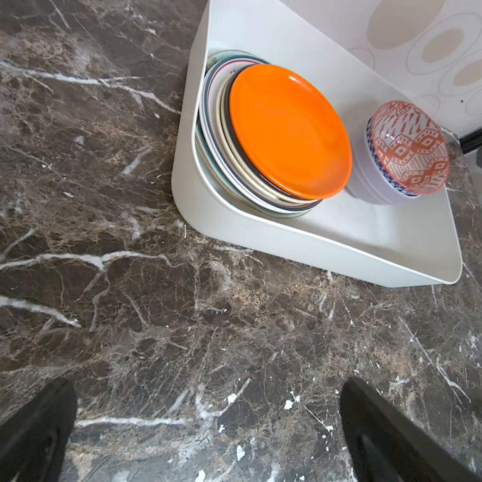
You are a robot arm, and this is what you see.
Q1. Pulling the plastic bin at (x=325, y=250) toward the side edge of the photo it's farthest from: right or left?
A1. left

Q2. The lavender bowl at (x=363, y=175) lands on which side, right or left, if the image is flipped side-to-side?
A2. left

